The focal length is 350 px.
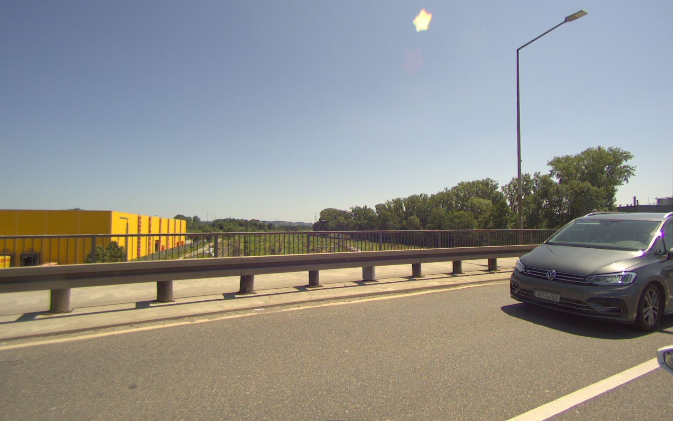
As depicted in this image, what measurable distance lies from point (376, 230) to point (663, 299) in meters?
6.93

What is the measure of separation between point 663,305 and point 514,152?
34.9 feet

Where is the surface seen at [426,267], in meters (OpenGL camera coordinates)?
(2.41, -1.46, -9.56)

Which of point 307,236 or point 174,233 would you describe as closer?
point 174,233

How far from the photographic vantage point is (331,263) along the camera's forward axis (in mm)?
6663

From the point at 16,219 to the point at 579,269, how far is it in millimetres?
101961

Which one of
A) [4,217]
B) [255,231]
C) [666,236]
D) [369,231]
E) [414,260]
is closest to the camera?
[666,236]

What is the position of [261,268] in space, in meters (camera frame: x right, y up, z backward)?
(-1.35, -0.93, -6.03)

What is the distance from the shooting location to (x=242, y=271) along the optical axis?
5.88m

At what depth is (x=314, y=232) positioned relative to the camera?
9769 millimetres

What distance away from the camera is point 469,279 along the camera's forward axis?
7.88 m

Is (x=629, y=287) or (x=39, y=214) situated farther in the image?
(x=39, y=214)

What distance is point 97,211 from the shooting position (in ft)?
261

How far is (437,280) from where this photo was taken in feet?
25.0

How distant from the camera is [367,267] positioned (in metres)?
7.43

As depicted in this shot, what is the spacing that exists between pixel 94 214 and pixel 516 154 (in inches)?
3579

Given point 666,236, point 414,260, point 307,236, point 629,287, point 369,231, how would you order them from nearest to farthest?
point 629,287
point 666,236
point 414,260
point 307,236
point 369,231

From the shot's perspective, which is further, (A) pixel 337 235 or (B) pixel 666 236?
(A) pixel 337 235

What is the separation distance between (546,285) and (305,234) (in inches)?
235

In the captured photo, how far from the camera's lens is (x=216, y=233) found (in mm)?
8494

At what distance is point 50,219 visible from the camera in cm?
7695

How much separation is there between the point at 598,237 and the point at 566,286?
2.58m

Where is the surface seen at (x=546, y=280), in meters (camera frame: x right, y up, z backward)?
(3.33, -1.03, -5.52)
